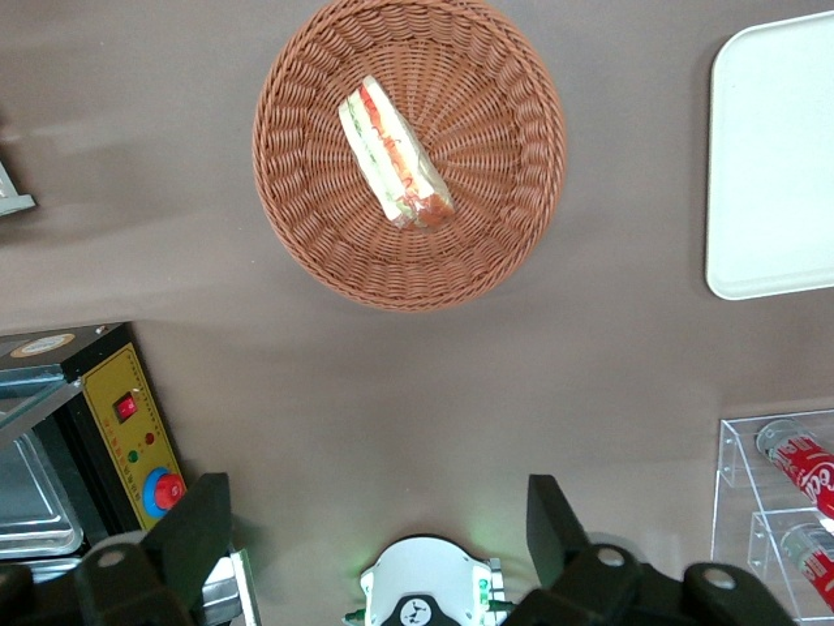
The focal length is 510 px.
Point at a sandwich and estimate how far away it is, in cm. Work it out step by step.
Position in the image: (391, 154)
Endpoints: (364, 174), (418, 140)
Size in the image = sqrt((418 - 364)^2 + (174 - 140)^2) = 64 px
True size ≈ 5.5 cm
Distance = focal length * true size / size in the image = 510 * 5.5 / 64 = 43.8 cm
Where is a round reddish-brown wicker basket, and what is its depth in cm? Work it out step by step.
Position in the image: (314, 236)
Endpoints: (253, 155), (566, 155)
Size in the image = 566 - 253 = 313 px
True size ≈ 29.3 cm
Distance = focal length * true size / size in the image = 510 * 29.3 / 313 = 47.7 cm
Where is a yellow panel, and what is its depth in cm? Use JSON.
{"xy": [123, 431], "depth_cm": 57.9}
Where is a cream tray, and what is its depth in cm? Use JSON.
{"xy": [782, 157], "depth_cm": 50.3}
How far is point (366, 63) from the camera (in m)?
0.483
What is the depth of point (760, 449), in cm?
61.0
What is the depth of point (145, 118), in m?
0.523
